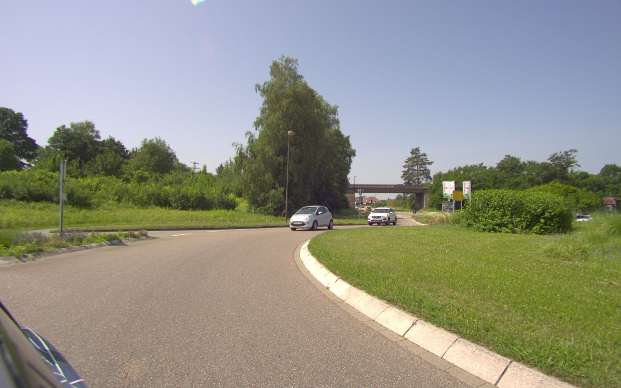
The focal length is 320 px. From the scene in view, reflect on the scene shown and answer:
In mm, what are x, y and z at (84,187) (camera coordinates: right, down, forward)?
(-24032, -635, 35033)

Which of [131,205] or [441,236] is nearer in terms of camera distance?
[441,236]

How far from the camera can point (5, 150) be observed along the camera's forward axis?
6677 centimetres

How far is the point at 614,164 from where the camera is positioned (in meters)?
77.4

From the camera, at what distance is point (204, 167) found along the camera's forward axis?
53.8 metres

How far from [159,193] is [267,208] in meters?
11.8

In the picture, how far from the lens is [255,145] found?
124ft

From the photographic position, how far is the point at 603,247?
19.8 feet

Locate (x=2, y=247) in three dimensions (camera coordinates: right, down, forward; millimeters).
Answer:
(-9137, 1598, 9721)

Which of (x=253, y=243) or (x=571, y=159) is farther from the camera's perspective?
(x=571, y=159)

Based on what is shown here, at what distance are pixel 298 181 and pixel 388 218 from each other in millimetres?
12705

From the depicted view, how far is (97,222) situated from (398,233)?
2351 centimetres

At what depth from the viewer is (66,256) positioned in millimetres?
9445

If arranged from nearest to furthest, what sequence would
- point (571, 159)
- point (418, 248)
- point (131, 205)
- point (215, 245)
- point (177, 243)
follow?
point (418, 248), point (215, 245), point (177, 243), point (131, 205), point (571, 159)

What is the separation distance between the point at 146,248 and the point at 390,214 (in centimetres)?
2273

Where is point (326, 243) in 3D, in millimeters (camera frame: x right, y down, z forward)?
(606, 1442, 9407)

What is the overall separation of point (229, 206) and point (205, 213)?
4.84 m

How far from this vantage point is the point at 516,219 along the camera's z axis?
12242 millimetres

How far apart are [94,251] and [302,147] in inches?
1117

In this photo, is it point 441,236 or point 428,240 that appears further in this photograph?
point 441,236

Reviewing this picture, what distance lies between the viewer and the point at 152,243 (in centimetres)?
1290

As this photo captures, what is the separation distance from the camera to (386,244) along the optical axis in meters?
8.87

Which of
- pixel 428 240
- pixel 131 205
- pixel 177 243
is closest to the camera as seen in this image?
pixel 428 240
